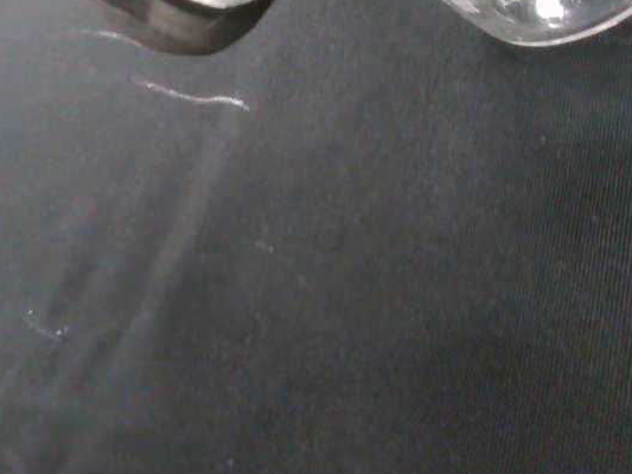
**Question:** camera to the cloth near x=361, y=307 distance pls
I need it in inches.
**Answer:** 5.8 in

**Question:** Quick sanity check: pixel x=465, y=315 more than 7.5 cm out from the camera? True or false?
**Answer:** true

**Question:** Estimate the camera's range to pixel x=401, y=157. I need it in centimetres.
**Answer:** 15.9 cm

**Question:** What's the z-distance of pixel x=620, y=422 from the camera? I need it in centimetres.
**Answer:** 10.8 cm

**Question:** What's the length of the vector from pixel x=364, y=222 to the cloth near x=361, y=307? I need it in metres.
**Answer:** 0.020 m

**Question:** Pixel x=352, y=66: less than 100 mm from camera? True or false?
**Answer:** false

